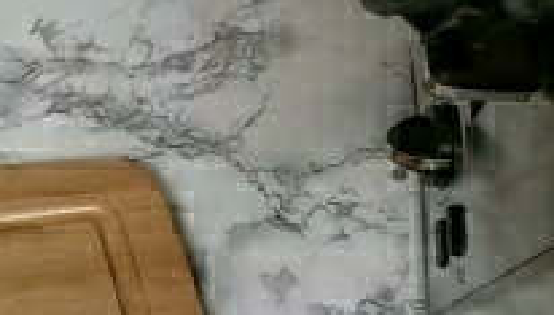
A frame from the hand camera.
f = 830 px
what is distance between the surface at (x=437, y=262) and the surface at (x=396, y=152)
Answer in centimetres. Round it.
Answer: About 4 centimetres apart.
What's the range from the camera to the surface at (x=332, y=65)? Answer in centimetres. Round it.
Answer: 34 centimetres.
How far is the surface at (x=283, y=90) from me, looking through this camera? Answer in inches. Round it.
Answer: Estimated at 13 inches.
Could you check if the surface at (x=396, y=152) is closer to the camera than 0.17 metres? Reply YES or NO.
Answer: NO.
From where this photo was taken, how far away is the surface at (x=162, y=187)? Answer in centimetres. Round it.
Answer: Close to 31 centimetres.
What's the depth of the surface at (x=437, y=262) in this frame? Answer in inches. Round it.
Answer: 11 inches from the camera.
